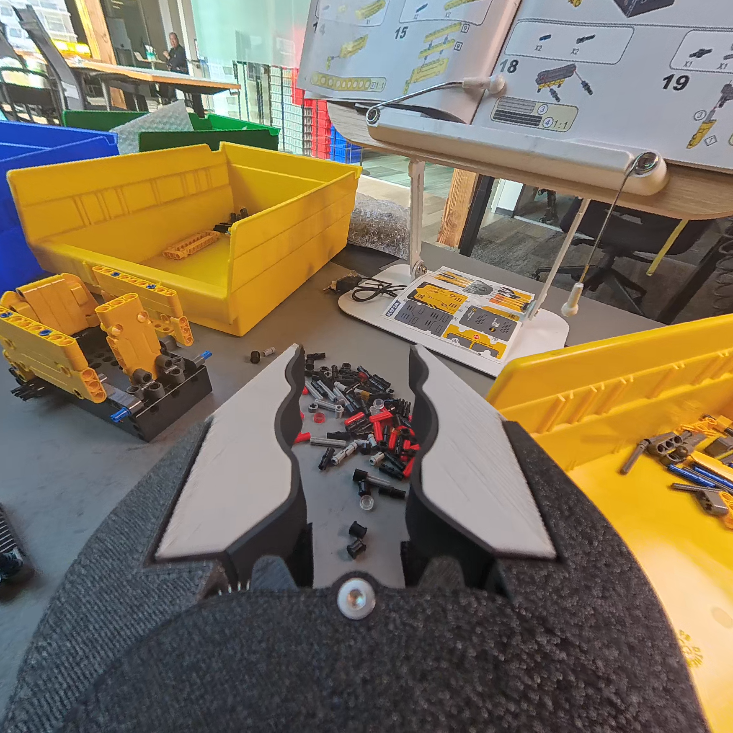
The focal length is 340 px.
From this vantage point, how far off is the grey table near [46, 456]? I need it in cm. 19.4 cm
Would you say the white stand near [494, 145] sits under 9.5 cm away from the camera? No
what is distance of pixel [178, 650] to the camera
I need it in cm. 4.4 cm
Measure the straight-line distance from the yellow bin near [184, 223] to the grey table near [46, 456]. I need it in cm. 34.7 cm
